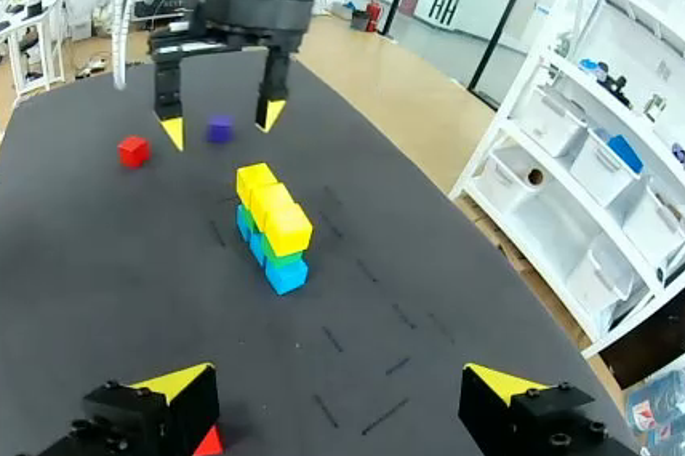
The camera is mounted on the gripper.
Width across the yellow cube at pixel (288, 229), please. (in mm) No need to be exact. Spell it out. -> Thirty-nine millimetres
Which is further off, the yellow cube at pixel (288, 229) or the red cube at pixel (133, 149)? -> The red cube
What's the spatial distance between the red cube at pixel (133, 149) and the yellow cube at pixel (288, 229)? (in mm) No need to be exact. Spell it out. -> Two hundred seventy-six millimetres
